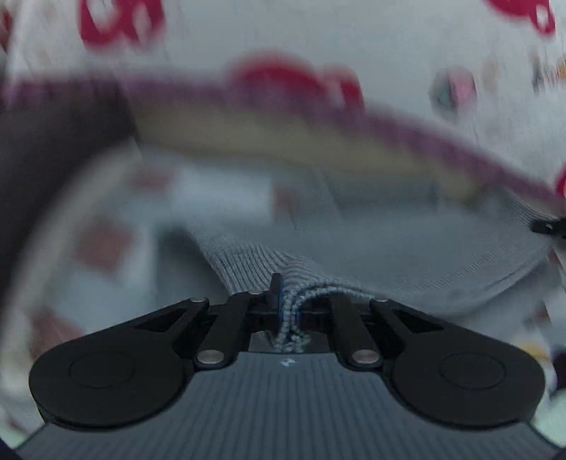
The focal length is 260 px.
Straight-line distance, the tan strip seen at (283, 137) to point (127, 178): 23 cm.
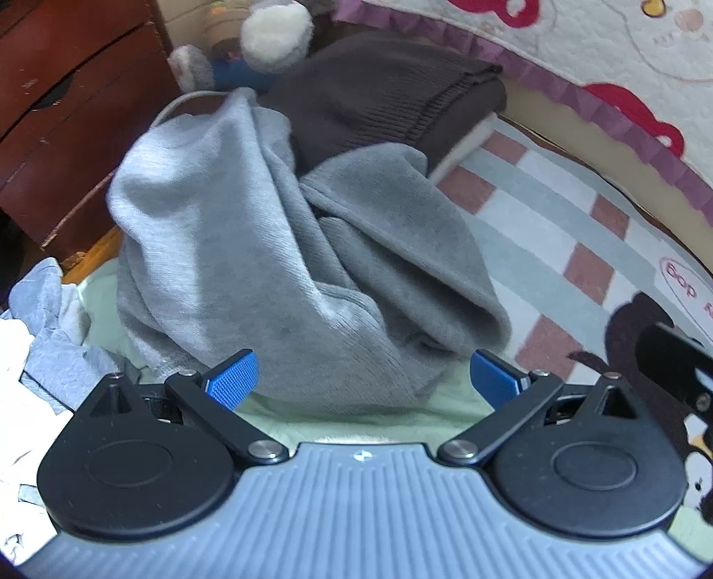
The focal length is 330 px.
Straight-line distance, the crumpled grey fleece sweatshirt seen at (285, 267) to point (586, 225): 42 cm.
